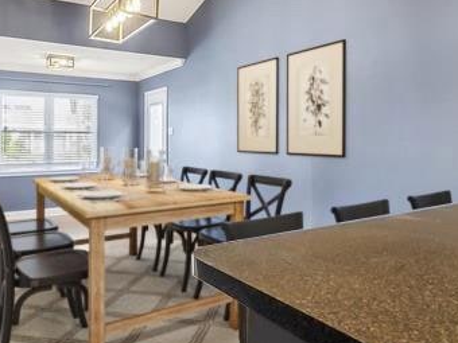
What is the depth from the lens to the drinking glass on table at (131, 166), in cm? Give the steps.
Edges: (132, 148), (129, 185)
True size across the view ≈ 28.3 cm
Size in pixels = sqrt((132 - 129)^2 + (185 - 148)^2) = 37 px
Focal length ≈ 400 px
Depth = focal length * true size / size in pixels = 400 * 28.3 / 37 = 305.9 cm
